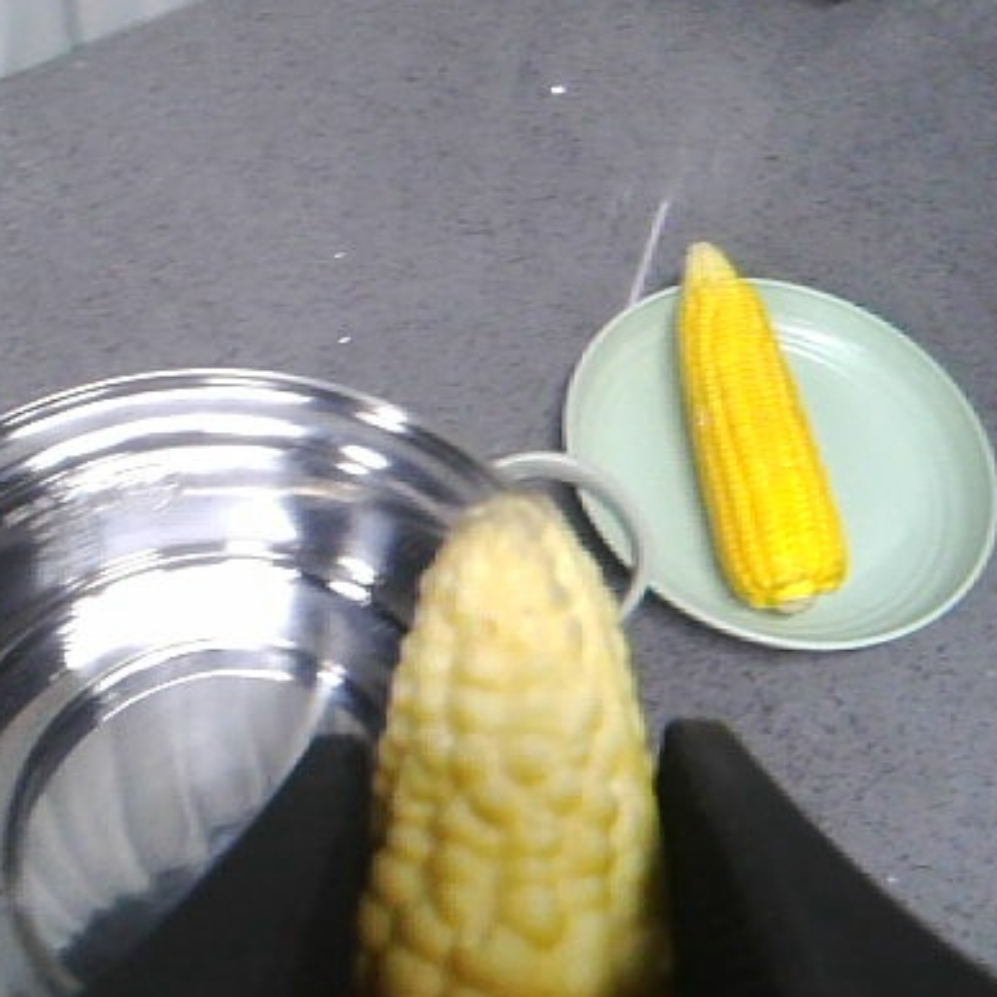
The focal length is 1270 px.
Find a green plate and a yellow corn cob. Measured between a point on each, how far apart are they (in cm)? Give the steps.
Green plate: pixel (905, 444), depth ≈ 58.9 cm
Yellow corn cob: pixel (779, 537), depth ≈ 51.0 cm
Offset across the image ≈ 8.4 cm
Depth offset = 58.9 - 51.0 = 7.9 cm
Distance = sqrt(offset across the image^2 + depth offset^2) = sqrt(8.4^2 + 7.9^2) = 11.5 cm
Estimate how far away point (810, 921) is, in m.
0.083
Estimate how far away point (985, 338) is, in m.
0.649
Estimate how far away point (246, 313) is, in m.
0.585
